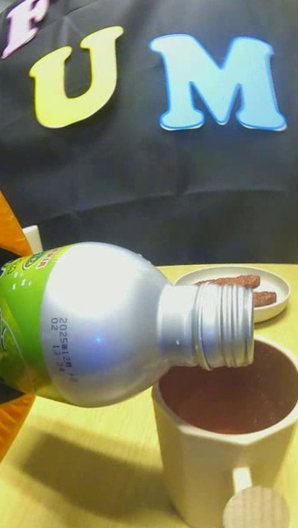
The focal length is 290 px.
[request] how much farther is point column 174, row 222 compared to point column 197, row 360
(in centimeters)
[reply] 62.3
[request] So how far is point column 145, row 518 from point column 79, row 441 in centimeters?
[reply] 11.9
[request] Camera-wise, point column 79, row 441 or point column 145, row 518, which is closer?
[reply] point column 145, row 518
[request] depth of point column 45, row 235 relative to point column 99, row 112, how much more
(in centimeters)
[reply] 10.2
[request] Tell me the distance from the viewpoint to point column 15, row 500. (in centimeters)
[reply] 16.5
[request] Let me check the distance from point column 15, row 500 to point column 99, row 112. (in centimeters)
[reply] 80.2
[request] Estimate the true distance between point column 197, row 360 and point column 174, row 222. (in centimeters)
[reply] 64.0
